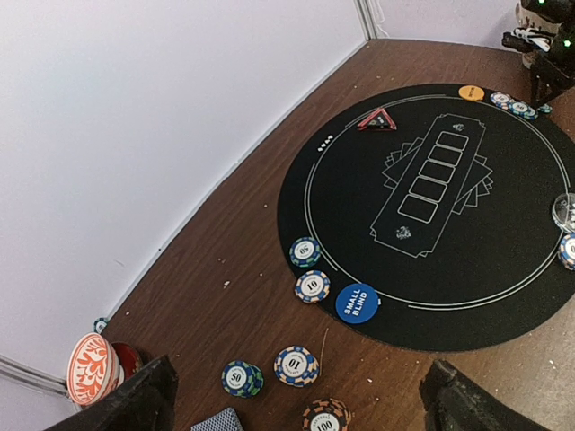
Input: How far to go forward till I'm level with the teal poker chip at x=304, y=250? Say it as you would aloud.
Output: Twenty-eight centimetres.
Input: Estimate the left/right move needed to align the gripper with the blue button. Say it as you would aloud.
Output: Right seven centimetres.
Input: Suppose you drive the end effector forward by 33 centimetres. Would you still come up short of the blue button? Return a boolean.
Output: False
